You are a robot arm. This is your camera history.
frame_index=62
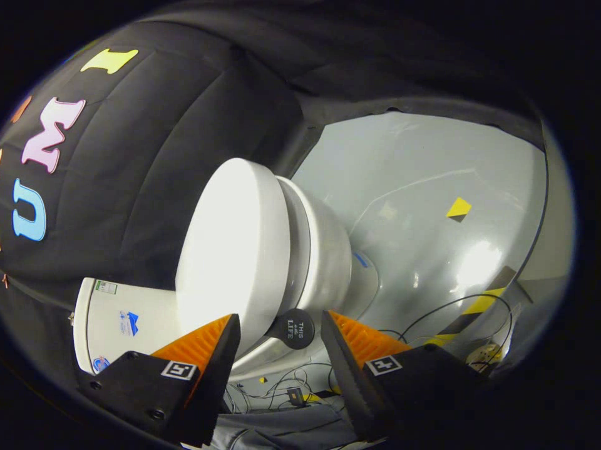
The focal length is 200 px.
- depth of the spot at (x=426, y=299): 304 millimetres
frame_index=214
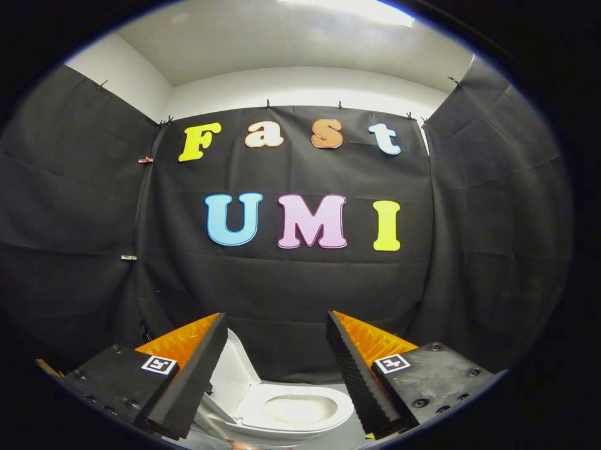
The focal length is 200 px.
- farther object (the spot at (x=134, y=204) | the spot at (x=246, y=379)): The spot at (x=134, y=204)
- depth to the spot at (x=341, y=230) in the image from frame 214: 1064 millimetres
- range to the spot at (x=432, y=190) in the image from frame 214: 1163 millimetres
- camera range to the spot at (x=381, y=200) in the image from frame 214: 1135 millimetres
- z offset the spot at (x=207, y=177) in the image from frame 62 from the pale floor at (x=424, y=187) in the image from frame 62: 325 millimetres
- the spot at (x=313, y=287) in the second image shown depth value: 970 millimetres
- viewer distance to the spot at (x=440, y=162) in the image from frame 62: 381 millimetres
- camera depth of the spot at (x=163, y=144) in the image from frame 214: 1172 millimetres
